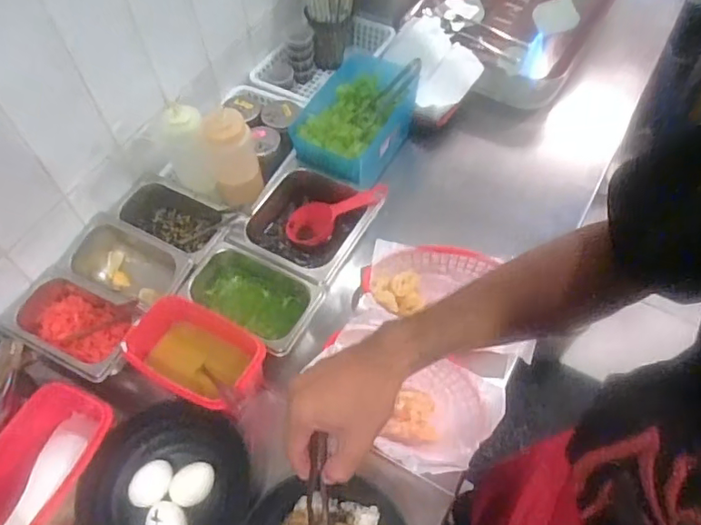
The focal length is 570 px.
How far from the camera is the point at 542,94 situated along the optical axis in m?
1.006

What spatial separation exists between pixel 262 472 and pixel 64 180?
45.4 cm

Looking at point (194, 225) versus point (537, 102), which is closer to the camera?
point (194, 225)

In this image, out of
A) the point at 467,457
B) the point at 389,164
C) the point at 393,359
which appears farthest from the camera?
the point at 389,164

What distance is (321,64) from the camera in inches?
42.05

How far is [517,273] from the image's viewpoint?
496 mm

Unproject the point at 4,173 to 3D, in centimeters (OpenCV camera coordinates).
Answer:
(-39.9, -10.2, 66.6)

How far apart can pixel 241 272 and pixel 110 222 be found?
192mm

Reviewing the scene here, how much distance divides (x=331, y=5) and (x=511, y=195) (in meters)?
0.455

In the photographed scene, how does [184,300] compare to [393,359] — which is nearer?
[393,359]

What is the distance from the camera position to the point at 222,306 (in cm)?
78.2

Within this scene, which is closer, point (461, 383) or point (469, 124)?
point (461, 383)

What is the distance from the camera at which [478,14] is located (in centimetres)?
108.6

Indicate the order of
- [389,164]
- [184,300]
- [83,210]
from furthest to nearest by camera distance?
1. [389,164]
2. [83,210]
3. [184,300]

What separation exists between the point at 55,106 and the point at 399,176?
0.492 metres

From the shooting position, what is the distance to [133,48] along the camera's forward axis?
74.9 centimetres

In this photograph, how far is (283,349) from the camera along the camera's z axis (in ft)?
2.287

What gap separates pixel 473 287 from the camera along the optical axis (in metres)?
0.496

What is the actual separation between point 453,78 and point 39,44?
2.011 ft

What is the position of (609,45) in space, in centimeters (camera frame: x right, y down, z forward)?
(52.9, -44.1, 115.9)

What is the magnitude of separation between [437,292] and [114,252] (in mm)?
466

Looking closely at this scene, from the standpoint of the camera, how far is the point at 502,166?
99.6cm

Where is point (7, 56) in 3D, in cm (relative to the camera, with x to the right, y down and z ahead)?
(-36.2, -21.7, 61.3)
